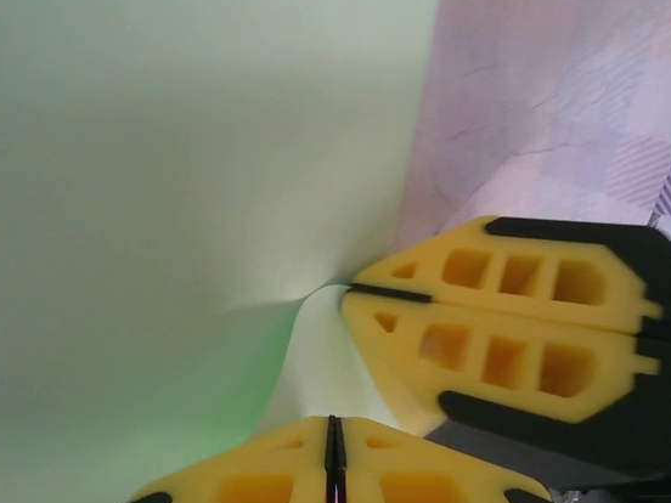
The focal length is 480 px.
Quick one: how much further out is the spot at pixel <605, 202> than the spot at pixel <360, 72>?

Around 228 millimetres, I think.

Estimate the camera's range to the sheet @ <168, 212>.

Approximately 77 millimetres.

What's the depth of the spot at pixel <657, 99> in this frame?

About 311 millimetres.

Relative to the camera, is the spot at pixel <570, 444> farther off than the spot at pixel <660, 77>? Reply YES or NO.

NO

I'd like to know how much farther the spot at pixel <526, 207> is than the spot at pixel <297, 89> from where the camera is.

Depth difference is 119 millimetres.

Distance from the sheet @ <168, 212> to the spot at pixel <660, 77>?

Straight line: 332 millimetres.

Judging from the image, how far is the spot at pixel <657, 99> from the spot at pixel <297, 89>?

About 320 millimetres, straight-line.

